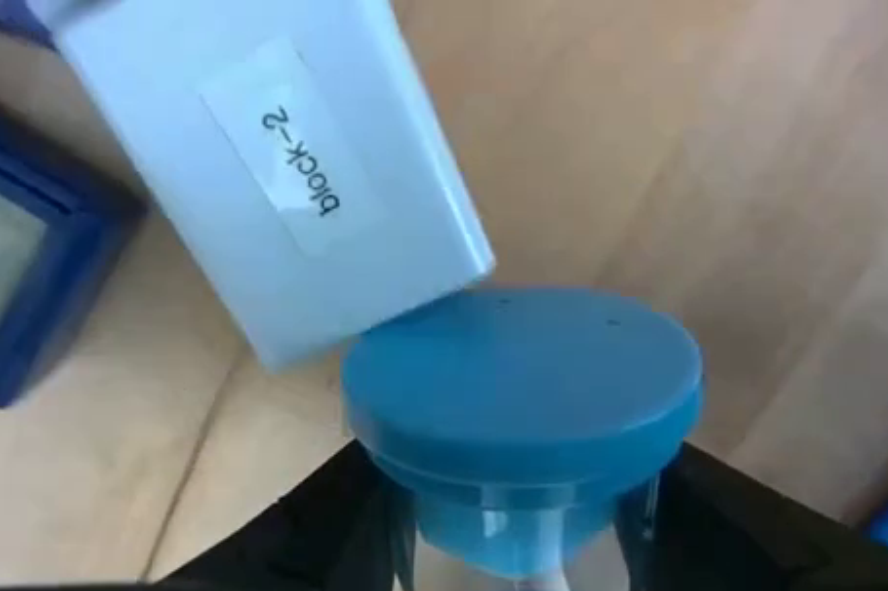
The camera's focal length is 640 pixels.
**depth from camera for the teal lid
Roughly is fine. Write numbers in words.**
Three inches.

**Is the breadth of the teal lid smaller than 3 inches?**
Yes.

